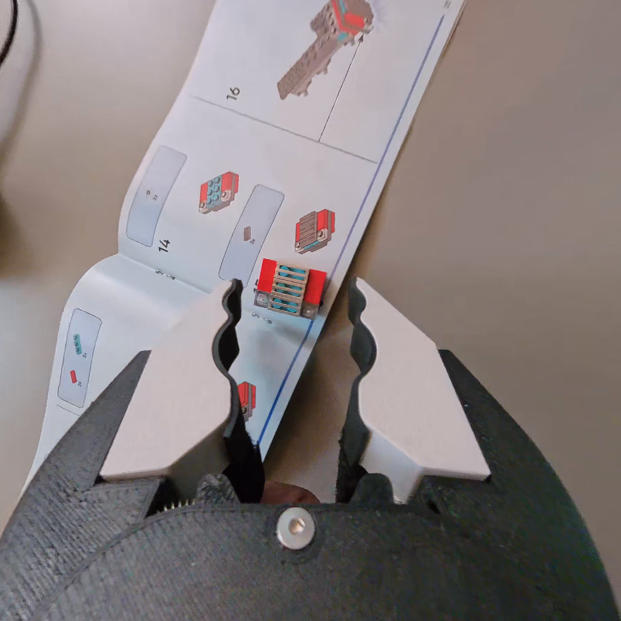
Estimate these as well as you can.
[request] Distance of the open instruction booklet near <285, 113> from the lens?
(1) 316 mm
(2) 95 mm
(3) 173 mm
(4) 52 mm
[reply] 3
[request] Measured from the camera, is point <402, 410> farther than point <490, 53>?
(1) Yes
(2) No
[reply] 2
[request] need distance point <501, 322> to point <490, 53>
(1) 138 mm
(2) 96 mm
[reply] 1
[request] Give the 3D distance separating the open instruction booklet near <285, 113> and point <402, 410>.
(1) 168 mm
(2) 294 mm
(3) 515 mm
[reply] 1
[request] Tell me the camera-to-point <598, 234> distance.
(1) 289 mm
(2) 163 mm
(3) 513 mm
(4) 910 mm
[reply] 2
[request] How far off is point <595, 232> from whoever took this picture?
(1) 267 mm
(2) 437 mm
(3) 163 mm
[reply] 3
